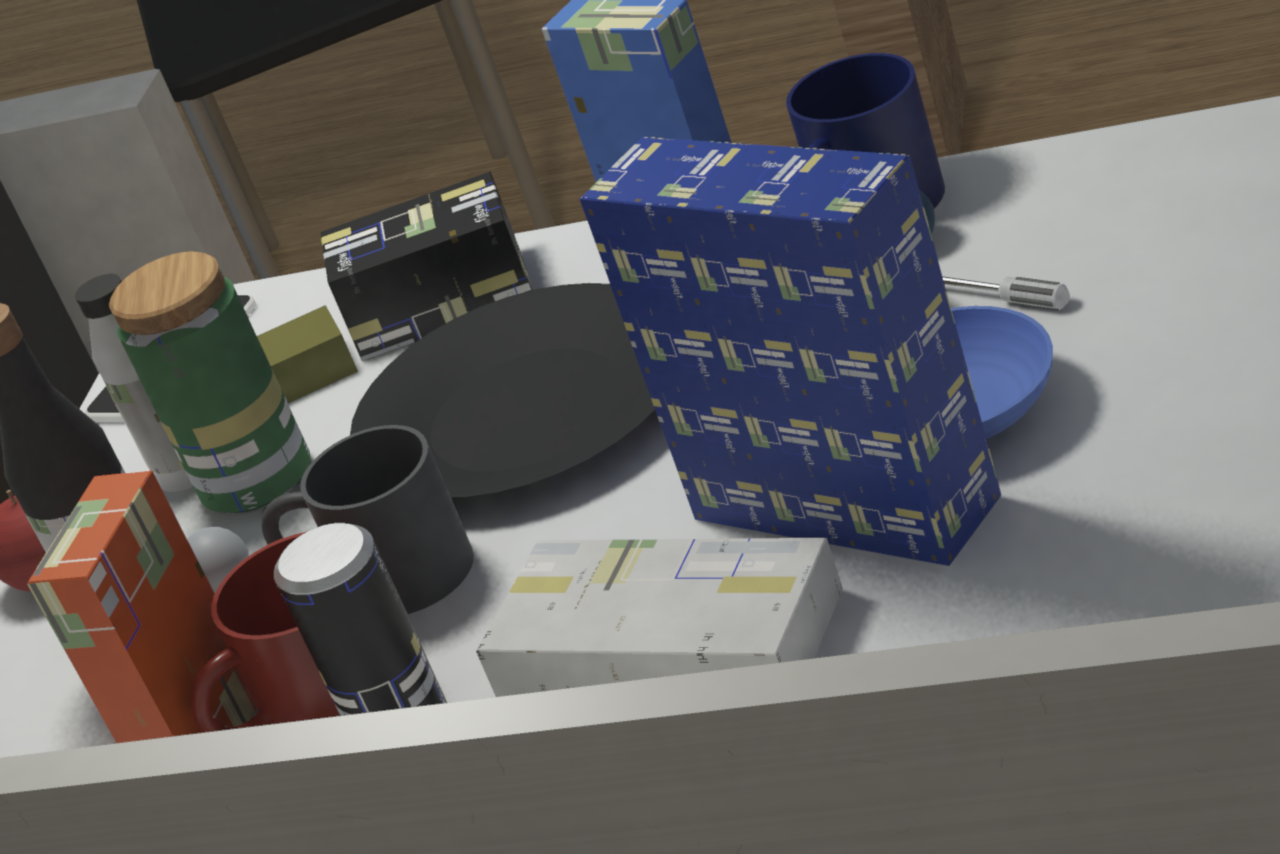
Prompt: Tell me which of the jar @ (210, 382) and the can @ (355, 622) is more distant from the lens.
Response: jar

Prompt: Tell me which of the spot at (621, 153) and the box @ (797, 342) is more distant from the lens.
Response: spot at (621, 153)

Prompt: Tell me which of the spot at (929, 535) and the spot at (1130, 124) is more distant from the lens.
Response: spot at (1130, 124)

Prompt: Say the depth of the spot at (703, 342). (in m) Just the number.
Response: 1.30

